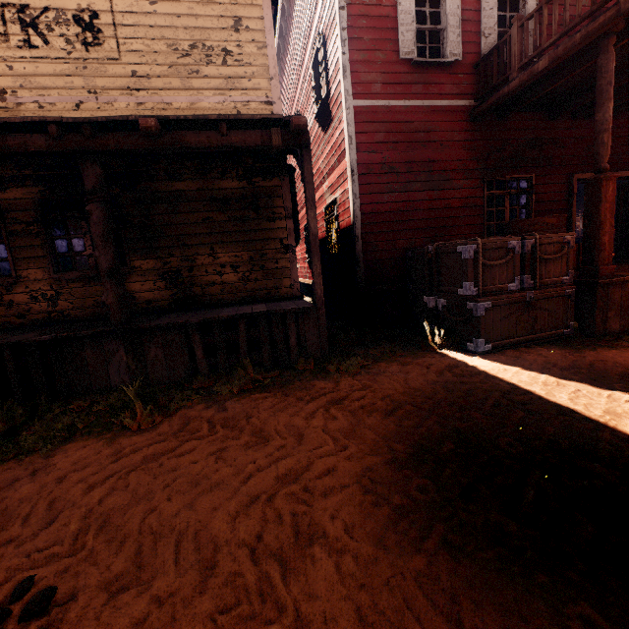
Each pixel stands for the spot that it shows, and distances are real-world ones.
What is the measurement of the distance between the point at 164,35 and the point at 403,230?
608 centimetres

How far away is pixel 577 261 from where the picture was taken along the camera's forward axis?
6969 millimetres

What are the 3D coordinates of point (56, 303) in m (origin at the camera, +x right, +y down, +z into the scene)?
(-5.05, -0.22, 6.16)

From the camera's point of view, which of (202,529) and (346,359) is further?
(346,359)

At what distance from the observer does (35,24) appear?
5.52 m

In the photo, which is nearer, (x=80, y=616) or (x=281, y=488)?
(x=80, y=616)

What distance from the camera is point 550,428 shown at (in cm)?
286

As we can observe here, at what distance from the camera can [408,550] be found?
180 centimetres

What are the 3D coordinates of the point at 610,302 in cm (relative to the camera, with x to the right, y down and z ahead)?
(499, -21, 530)

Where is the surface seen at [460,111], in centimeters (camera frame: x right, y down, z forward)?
(338, -471, 729)

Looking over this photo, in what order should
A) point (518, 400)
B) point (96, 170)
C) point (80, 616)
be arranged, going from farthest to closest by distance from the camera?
point (96, 170)
point (518, 400)
point (80, 616)

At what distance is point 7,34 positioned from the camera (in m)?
5.46

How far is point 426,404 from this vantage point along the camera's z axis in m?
3.53

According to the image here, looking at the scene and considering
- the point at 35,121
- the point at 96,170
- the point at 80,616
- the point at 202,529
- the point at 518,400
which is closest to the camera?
the point at 80,616

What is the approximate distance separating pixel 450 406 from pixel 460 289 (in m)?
2.41

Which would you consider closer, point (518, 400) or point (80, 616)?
point (80, 616)

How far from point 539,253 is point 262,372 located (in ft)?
16.0

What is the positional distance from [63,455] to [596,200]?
809 centimetres

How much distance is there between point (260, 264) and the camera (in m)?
6.79

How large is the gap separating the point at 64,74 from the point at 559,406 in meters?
9.13

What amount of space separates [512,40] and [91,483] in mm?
9498

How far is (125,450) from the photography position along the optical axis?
3123mm

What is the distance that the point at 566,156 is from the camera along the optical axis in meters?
7.97
